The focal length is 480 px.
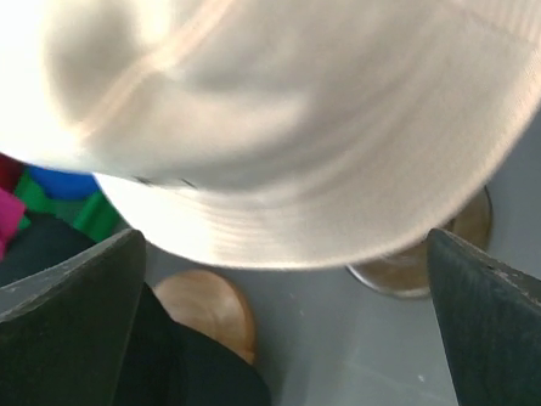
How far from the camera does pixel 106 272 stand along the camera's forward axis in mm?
121

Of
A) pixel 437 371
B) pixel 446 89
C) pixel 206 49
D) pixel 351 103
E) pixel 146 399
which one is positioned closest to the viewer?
pixel 206 49

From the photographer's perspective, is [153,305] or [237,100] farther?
[153,305]

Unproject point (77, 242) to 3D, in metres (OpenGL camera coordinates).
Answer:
(-0.151, -0.030, -0.382)

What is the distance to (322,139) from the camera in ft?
0.462

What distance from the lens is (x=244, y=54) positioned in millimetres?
100

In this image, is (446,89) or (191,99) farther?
(446,89)

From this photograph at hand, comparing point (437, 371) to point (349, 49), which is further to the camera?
point (437, 371)

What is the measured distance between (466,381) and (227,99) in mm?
89

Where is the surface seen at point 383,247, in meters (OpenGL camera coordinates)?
(0.048, -0.019, -0.203)

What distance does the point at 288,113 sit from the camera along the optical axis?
4.72 inches

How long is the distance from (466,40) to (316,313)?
371 mm

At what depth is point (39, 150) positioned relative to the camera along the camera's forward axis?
0.114 m

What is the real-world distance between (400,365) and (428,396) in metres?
0.034

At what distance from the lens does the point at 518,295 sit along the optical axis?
0.091 meters

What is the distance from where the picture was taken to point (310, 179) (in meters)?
0.164

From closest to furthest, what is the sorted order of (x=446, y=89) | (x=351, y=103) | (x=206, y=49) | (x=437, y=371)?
(x=206, y=49), (x=351, y=103), (x=446, y=89), (x=437, y=371)

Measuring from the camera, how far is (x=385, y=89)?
0.138 m

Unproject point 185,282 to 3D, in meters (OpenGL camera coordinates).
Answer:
(-0.094, -0.088, -0.544)

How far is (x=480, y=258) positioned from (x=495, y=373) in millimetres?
27

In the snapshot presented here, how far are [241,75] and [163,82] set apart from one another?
0.017 metres

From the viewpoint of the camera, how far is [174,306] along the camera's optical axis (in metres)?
0.538

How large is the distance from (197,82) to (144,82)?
0.037 feet
